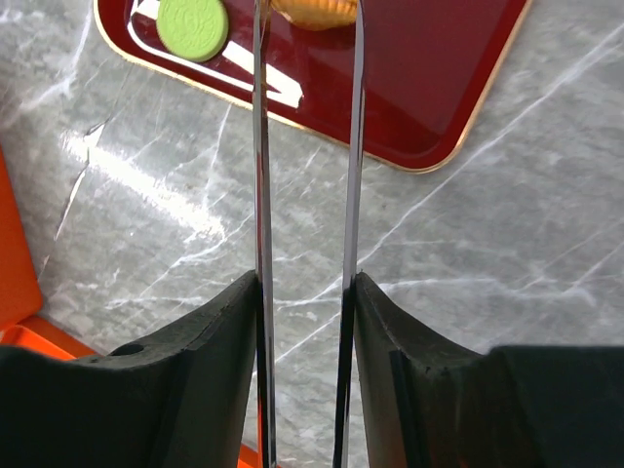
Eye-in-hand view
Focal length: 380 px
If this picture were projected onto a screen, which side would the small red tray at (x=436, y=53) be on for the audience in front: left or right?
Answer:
right
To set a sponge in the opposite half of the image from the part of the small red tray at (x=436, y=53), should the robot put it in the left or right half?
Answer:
left
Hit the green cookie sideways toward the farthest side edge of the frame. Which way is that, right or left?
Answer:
right
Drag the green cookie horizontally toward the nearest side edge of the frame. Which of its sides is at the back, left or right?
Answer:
right
